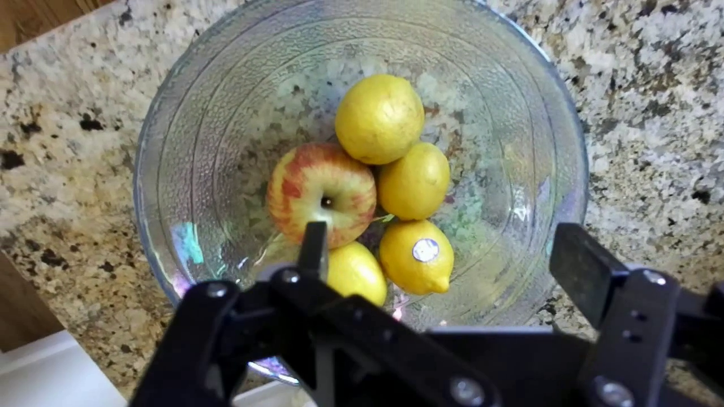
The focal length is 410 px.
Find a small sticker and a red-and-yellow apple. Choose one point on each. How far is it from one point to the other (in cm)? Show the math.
Small sticker: at (425, 250), depth: about 31.9 cm
Red-and-yellow apple: at (320, 189), depth: about 29.0 cm
Difference across the image: about 9.0 cm
Depth difference = 31.9 - 29.0 = 2.9 cm
Straight-line distance = sqrt(difference across the image^2 + depth difference^2) = sqrt(9.0^2 + 2.9^2) = 9.5 cm
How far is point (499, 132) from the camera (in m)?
0.35
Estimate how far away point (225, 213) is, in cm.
37.1
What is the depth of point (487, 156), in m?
0.36
